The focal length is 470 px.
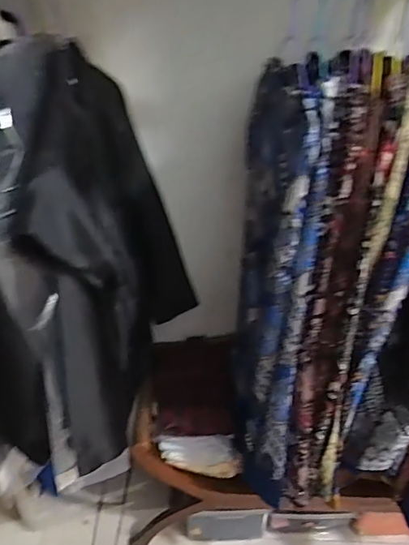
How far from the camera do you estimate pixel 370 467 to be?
99.5cm

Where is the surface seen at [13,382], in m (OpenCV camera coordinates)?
(-0.341, 0.198, 0.790)

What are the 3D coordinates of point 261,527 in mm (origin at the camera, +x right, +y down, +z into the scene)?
(186, 834, 1401)

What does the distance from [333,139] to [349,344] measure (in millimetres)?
364

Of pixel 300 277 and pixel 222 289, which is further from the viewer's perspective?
pixel 222 289

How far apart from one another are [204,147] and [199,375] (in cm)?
65.3

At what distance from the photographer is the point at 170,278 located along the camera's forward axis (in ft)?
4.36

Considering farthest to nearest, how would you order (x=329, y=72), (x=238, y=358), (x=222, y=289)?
1. (x=222, y=289)
2. (x=238, y=358)
3. (x=329, y=72)

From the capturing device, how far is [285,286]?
2.698 ft

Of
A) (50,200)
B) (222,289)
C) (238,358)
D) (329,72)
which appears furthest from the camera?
(222,289)

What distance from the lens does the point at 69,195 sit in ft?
2.31

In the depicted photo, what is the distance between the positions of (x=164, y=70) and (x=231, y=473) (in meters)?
0.97

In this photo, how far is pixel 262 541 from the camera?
137.4 centimetres

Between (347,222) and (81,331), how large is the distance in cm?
47.6

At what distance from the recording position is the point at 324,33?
2.801ft

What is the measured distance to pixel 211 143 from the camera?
44.28 inches

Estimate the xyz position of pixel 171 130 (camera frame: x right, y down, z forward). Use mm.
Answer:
(-79, -304, 1128)

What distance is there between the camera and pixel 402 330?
0.94m

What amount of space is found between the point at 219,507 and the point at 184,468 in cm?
19.1

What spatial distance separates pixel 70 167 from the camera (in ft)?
2.58

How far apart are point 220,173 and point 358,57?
0.42 m

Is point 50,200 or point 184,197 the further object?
point 184,197
